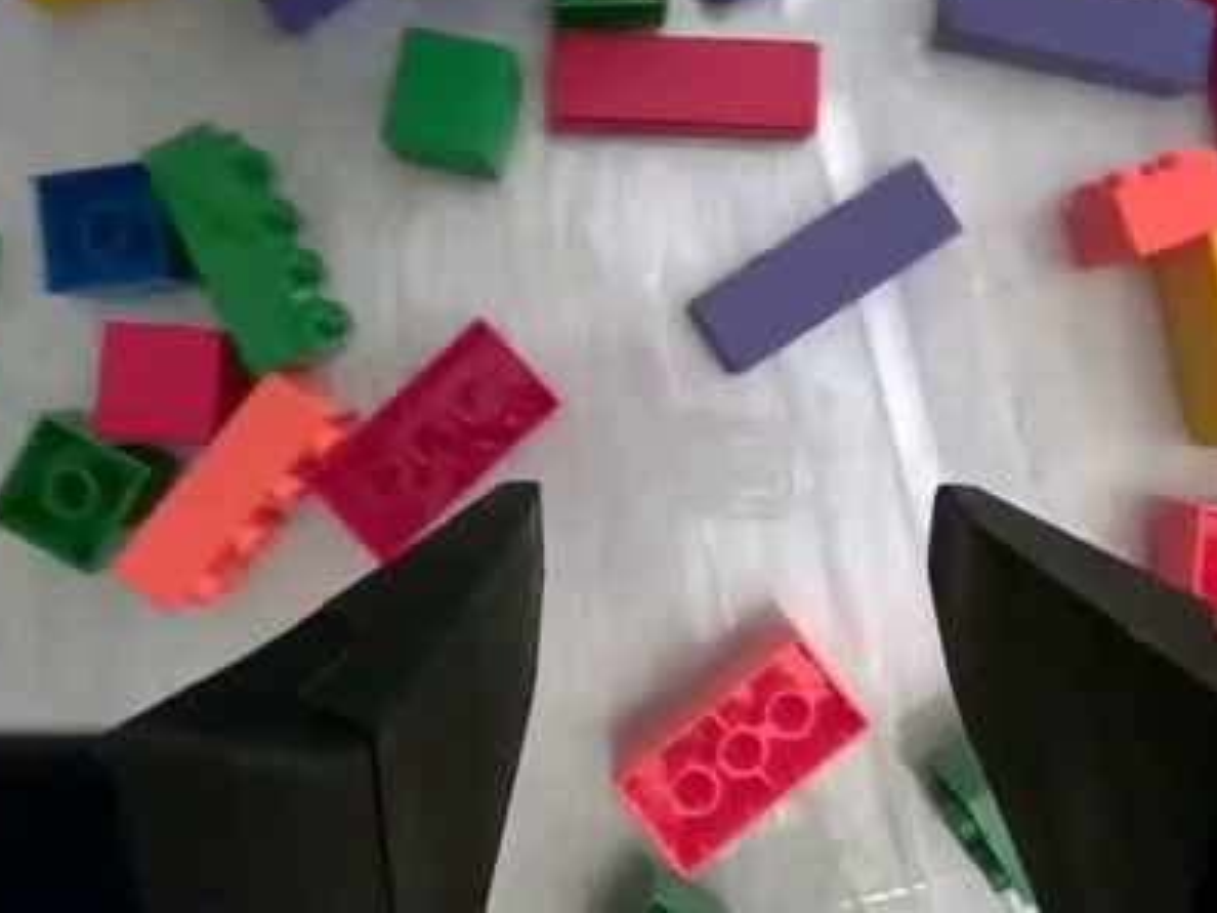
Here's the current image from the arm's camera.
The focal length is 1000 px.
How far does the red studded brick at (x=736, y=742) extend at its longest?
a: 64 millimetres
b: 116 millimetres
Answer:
a: 64 millimetres
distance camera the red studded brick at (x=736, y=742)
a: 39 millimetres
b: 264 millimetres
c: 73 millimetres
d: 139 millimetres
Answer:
b: 264 millimetres
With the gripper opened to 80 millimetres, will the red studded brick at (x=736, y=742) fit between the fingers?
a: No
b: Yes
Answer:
b: Yes
